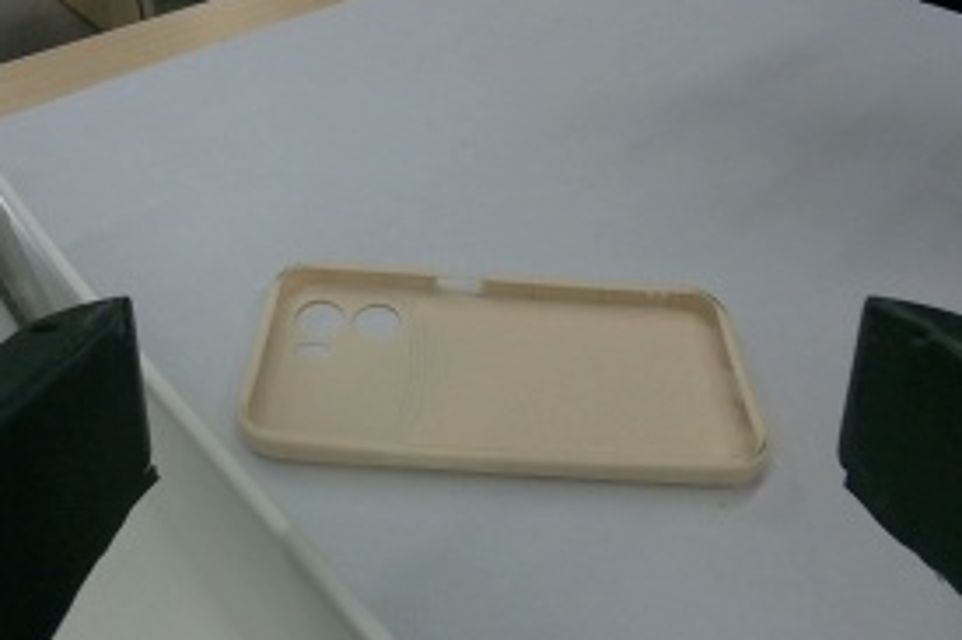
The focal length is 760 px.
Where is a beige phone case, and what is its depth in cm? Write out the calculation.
Position in the image: (421, 368)
Edge pixels: (252, 360), (751, 391)
Apparent size = sqrt((751 - 252)**2 + (391 - 360)**2) = 500 px
True size ~ 17.0 cm
Depth = focal length * true size / apparent size = 760 * 17.0 / 500 = 25.8 cm
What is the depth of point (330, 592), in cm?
11.3
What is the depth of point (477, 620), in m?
0.20
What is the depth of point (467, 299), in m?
0.29
